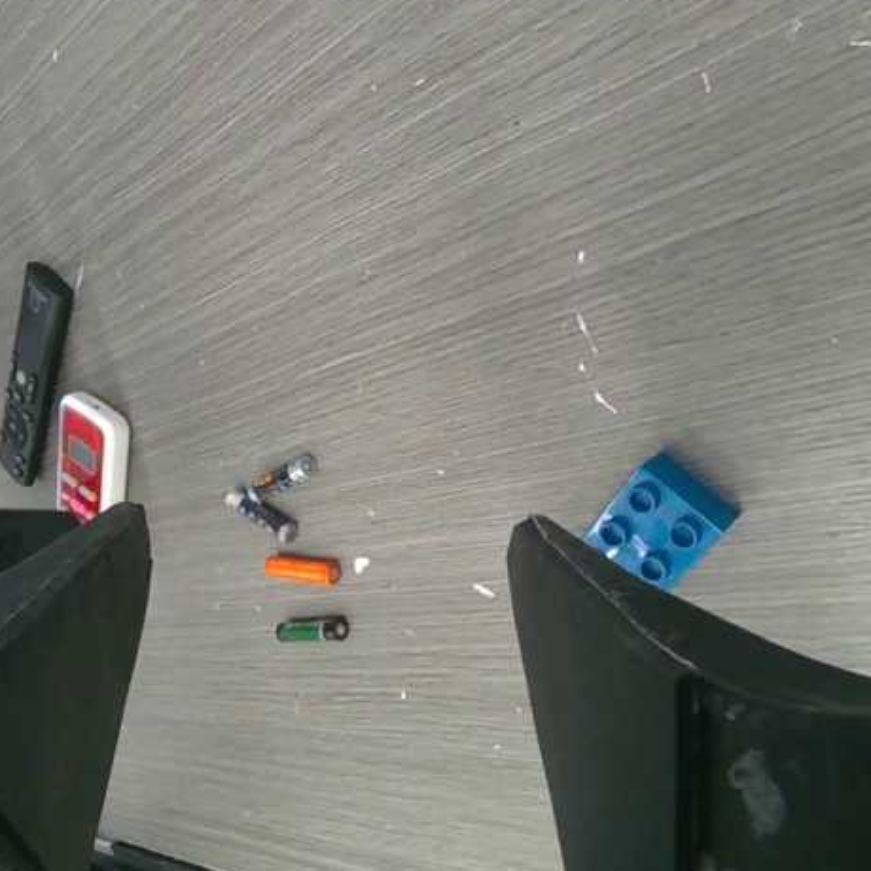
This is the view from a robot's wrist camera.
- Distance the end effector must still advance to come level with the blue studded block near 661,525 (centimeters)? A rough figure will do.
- 6 centimeters
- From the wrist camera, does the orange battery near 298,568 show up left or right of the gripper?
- left
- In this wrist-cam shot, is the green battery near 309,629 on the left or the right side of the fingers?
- left
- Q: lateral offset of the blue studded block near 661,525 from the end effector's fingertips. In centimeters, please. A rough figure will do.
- right by 10 centimeters
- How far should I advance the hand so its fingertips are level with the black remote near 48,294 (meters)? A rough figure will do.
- 0.28 meters
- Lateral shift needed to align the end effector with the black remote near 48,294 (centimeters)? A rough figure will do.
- left by 17 centimeters
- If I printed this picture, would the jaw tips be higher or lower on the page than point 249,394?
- lower
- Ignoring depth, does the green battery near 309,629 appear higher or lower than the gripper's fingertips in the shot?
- lower
